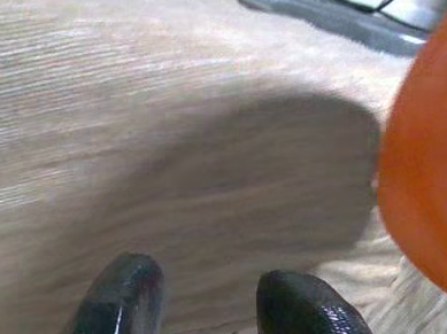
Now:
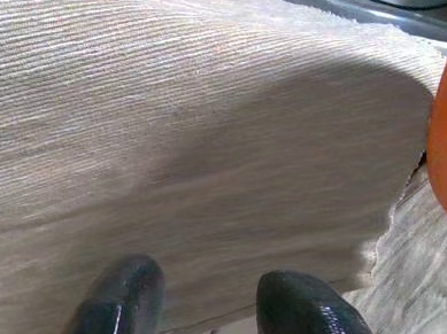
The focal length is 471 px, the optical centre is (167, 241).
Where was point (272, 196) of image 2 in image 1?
[301, 214]
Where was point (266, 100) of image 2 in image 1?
[304, 126]
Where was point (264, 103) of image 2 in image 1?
[302, 129]
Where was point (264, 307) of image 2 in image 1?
on the gripper
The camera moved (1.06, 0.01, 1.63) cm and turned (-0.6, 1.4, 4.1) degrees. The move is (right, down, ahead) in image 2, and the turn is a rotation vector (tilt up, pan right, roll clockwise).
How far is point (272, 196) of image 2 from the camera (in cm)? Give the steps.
Match in image 1: (301, 214)
Lens distortion: small
Without the rotation = (301, 214) rotated by (0.6, -1.4, -4.1) degrees = (286, 200)
Disparity in x = 286 − 272 = 14 px
Pixels from centre = 286 − 167 = 119 px
Depth = (focal length × move right − pixels from centre × move ahead) / disparity = (471 × 1.06 − 119 × 1.63) / 14 = (499.26 − 193.97) / 14 = 305.29 / 14 = 21.8 cm
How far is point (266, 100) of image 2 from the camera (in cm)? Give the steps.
Match in image 1: (304, 126)
Lens distortion: small
Without the rotation = (304, 126) rotated by (0.6, -1.4, -4.1) degrees = (283, 112)
Disparity in x = 283 − 266 = 17 px
Pixels from centre = 283 − 167 = 116 px
Depth = (focal length × move right − pixels from centre × move ahead) / disparity = (471 × 1.06 − 116 × 1.63) / 17 = (499.26 − 189.08) / 17 = 310.18 / 17 = 18.2 cm
